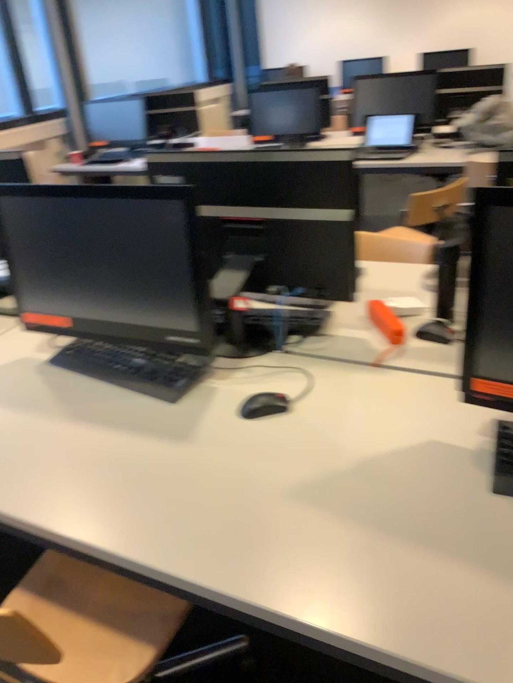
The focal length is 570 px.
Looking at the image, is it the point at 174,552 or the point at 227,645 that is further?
the point at 227,645

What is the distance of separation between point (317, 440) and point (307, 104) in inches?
148

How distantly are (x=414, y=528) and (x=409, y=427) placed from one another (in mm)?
274

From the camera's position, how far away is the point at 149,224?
1.27 m

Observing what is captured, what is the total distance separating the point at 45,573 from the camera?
4.21 ft

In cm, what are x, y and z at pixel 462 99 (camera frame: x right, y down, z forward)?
(144, -164, 397)

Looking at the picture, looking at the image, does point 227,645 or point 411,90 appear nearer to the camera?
point 227,645

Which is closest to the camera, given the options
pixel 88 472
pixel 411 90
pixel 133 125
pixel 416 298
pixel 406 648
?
pixel 406 648

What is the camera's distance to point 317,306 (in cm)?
164

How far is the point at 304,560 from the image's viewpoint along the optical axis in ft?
2.85

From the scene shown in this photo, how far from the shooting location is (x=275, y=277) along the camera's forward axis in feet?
4.95

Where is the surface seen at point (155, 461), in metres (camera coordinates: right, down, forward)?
(-0.20, 0.25, 1.12)

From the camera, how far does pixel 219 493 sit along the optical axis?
1017mm

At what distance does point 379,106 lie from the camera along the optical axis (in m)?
3.93

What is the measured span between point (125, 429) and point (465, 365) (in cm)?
77

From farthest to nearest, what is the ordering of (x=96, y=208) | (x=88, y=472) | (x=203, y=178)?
1. (x=203, y=178)
2. (x=96, y=208)
3. (x=88, y=472)

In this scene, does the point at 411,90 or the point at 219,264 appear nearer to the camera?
the point at 219,264

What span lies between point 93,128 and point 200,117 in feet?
3.01

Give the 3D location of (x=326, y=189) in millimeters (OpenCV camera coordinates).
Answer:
(170, -349, 1379)

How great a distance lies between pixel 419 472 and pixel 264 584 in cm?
35

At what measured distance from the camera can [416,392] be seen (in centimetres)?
126

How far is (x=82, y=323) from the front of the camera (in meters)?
1.53

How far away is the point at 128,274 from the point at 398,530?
32.7 inches
